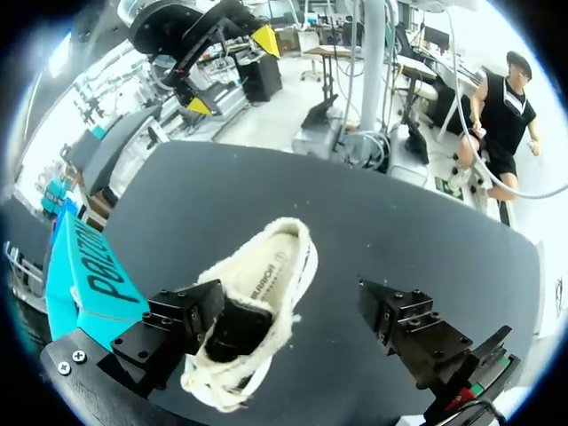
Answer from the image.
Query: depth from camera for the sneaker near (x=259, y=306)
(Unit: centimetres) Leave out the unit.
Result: 15.1
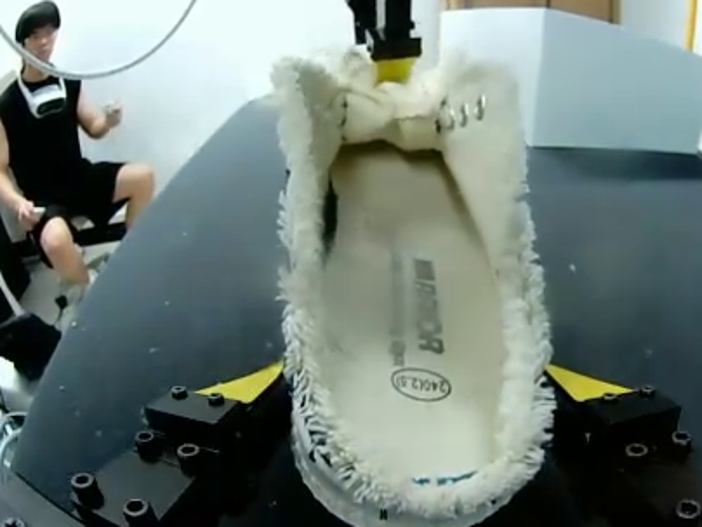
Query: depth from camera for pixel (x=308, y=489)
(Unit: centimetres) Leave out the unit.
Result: 10.1
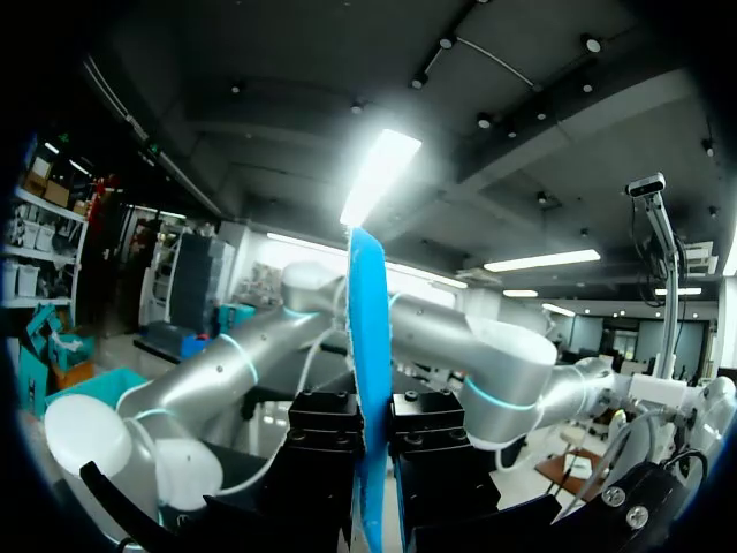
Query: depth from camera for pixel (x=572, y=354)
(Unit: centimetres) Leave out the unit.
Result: 351.4
